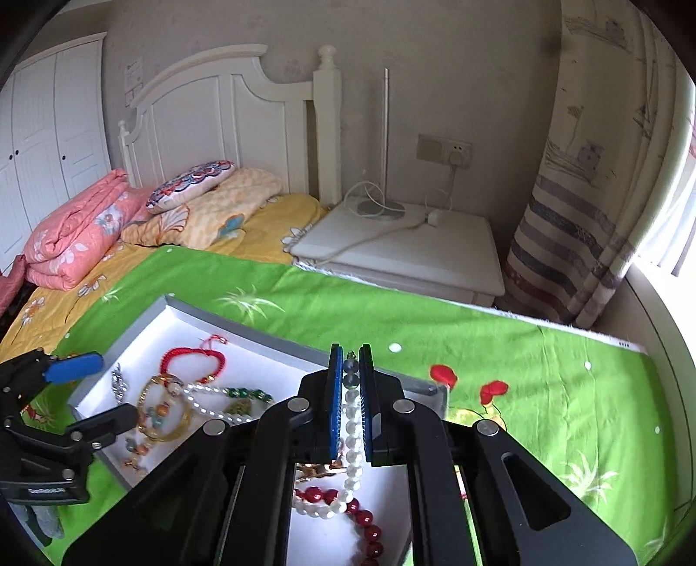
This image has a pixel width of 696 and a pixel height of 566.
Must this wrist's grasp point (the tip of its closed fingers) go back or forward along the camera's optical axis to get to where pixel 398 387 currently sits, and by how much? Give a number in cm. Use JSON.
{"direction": "back", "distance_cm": 3.7}

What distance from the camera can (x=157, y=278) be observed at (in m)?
0.318

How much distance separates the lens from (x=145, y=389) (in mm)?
176

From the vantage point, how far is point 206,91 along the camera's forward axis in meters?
0.786

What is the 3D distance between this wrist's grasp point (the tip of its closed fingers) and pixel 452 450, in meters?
0.071

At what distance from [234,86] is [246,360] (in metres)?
1.068

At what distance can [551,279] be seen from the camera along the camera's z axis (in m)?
0.501

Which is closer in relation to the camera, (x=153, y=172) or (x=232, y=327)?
(x=232, y=327)

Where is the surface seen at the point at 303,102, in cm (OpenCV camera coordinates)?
(-15.8, -63.4, 74.7)

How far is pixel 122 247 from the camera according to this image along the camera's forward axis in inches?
29.99

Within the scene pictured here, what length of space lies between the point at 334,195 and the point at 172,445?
90.6 centimetres

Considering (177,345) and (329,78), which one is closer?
(177,345)

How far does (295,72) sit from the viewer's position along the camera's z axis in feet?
2.338

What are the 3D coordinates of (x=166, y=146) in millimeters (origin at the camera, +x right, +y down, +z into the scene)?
(-966, -744, 1019)

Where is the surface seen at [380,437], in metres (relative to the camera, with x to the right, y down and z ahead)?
(0.009, 0.044, 0.071)

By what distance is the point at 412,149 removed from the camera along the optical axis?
30.79 inches

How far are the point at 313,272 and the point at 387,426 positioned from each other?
0.264 m

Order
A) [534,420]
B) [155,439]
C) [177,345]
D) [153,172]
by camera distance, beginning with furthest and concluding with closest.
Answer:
1. [153,172]
2. [177,345]
3. [534,420]
4. [155,439]

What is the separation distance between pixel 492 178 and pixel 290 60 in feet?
2.699

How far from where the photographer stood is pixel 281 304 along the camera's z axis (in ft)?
0.911

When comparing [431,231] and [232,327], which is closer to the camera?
[232,327]

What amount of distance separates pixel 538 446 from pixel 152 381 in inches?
12.98

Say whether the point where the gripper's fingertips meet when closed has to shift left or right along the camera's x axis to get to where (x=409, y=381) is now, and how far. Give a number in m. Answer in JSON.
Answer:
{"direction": "right", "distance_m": 0.041}

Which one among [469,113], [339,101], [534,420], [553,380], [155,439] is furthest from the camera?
[339,101]

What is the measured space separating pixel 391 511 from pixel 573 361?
9.28 inches

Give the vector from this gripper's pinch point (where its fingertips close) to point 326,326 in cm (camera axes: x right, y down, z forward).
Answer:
(-2.4, 0.0, 12.8)

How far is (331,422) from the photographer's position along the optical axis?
0.076 m
